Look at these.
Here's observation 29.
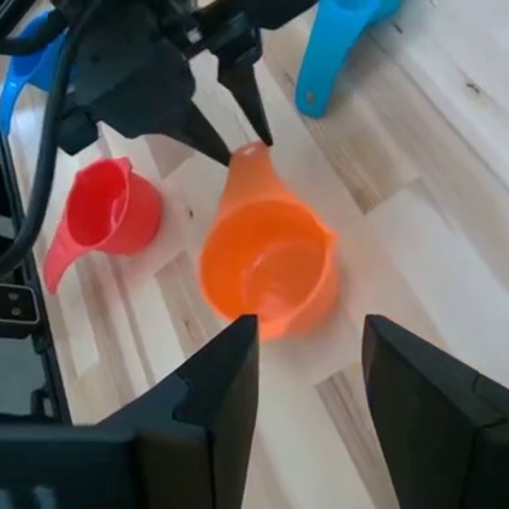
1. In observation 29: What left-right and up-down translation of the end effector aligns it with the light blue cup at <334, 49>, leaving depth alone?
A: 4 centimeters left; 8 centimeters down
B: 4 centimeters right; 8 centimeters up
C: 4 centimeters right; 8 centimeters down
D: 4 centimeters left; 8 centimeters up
B
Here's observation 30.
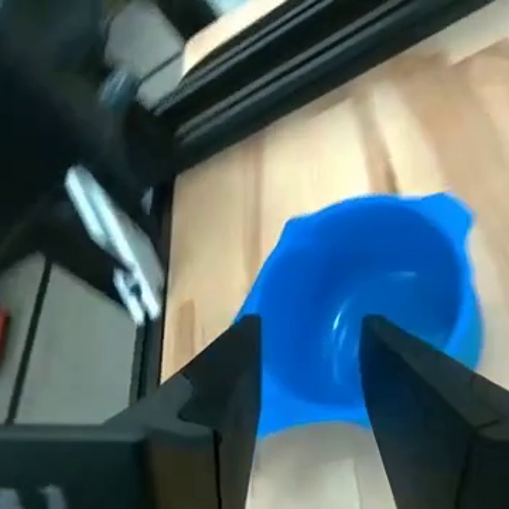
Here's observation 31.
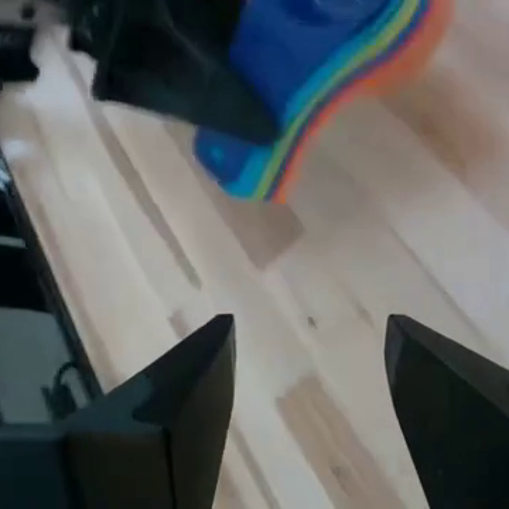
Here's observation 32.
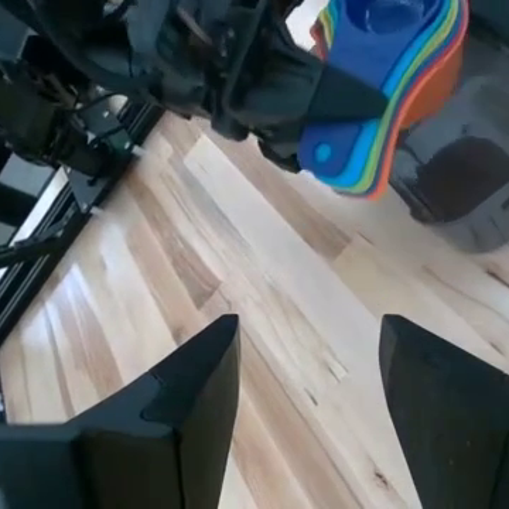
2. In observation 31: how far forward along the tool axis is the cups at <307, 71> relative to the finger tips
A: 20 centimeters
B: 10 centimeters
B
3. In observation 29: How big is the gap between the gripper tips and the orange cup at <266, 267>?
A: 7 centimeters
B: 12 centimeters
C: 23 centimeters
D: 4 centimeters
C
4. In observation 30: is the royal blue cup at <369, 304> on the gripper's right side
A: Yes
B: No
A
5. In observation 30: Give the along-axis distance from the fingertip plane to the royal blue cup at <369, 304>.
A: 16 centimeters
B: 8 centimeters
B
